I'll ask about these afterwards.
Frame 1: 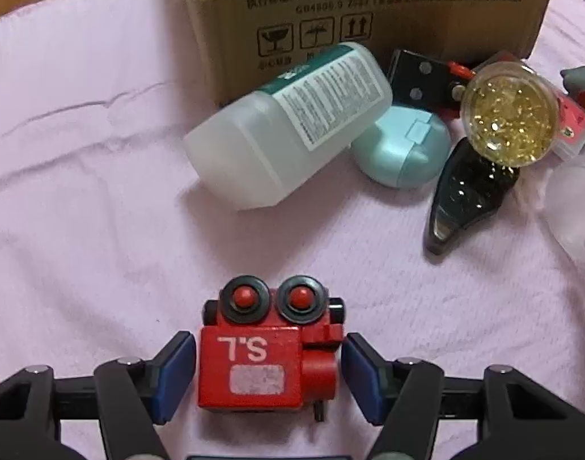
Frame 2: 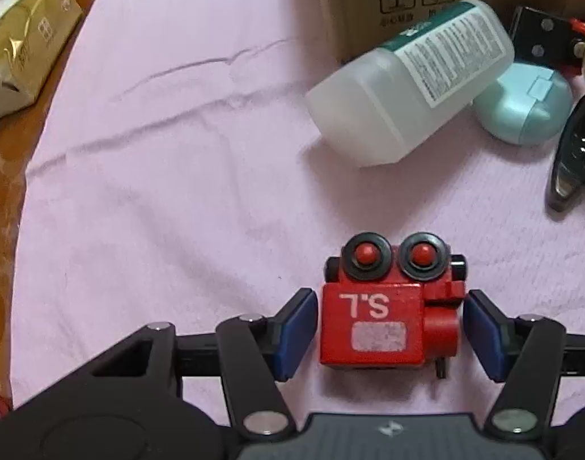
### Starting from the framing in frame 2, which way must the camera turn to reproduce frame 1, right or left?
right

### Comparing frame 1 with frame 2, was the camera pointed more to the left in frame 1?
no

